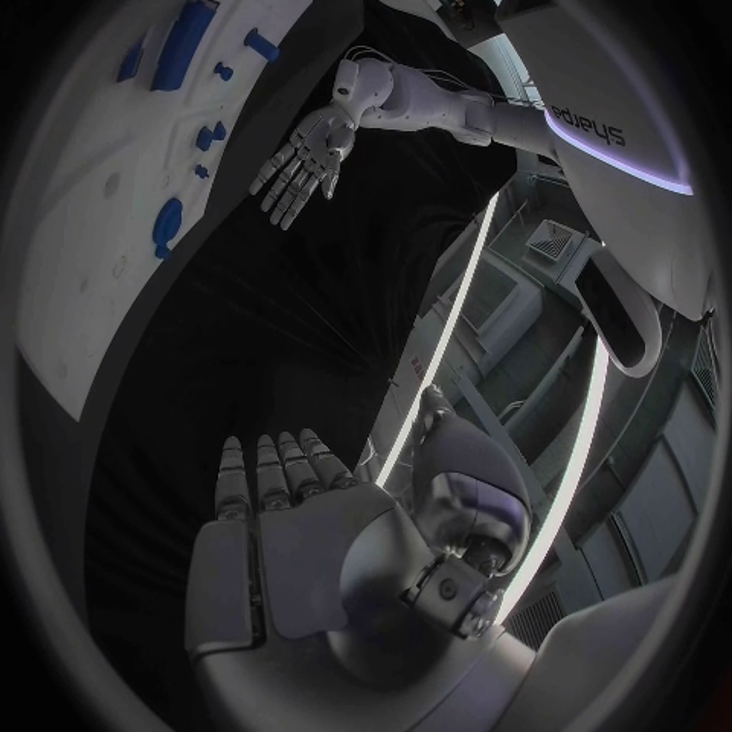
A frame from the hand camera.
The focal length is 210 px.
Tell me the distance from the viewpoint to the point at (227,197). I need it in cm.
41.0
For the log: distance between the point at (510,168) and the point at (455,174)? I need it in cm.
42.4
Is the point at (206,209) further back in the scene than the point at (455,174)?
no
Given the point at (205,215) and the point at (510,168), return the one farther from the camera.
point at (510,168)
